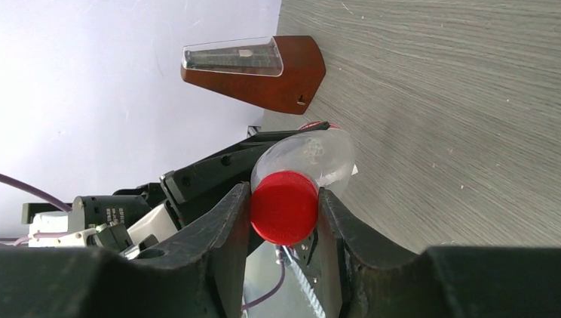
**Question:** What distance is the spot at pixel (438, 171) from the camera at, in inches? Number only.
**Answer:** 11.6

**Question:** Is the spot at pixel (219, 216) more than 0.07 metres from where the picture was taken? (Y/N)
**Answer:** Y

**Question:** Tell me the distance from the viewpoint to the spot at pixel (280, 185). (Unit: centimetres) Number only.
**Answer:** 13.3

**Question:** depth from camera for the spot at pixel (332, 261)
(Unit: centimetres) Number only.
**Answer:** 8.8

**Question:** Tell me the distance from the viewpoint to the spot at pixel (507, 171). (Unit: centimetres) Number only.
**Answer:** 23.5

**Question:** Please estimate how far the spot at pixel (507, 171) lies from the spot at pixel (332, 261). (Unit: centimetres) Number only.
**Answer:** 21.5

